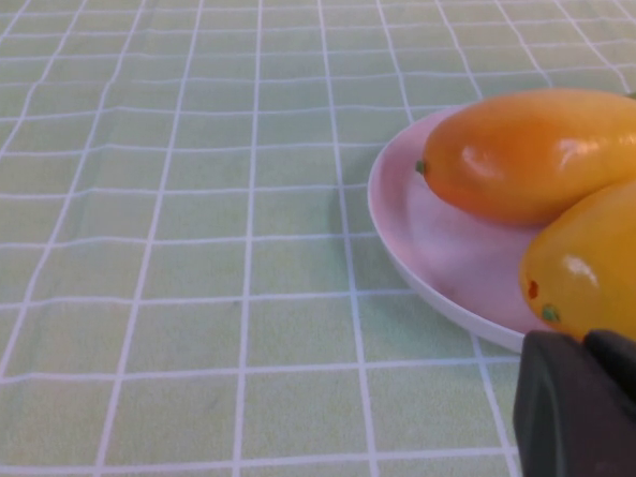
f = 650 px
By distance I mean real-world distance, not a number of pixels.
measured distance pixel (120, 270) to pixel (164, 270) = 0.02 m
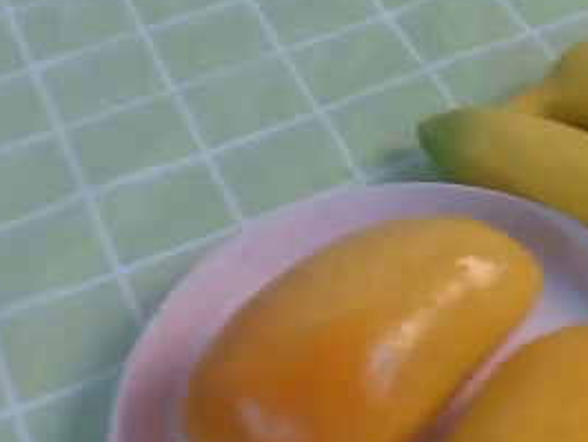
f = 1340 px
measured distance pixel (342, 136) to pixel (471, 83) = 0.05 m
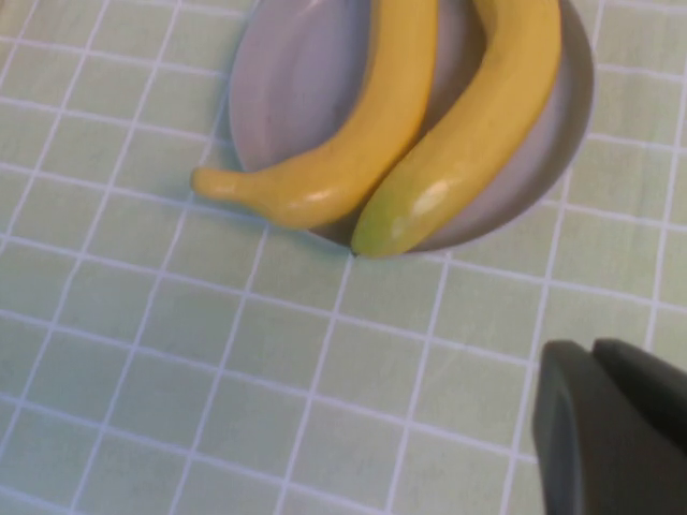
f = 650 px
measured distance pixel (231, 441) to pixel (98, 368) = 0.09 m
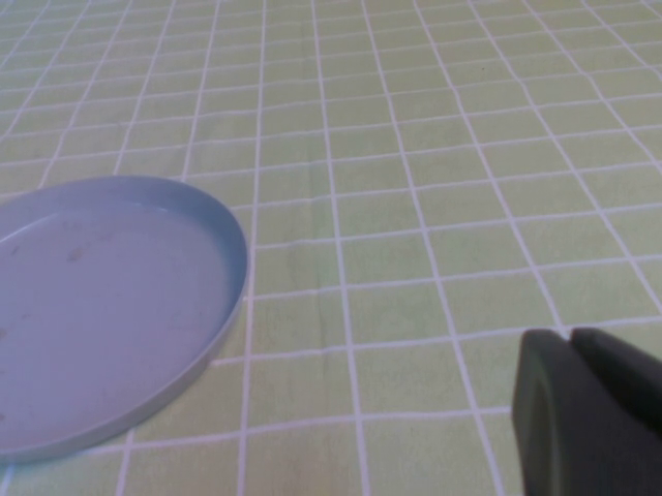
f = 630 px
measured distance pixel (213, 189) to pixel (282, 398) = 0.18 m
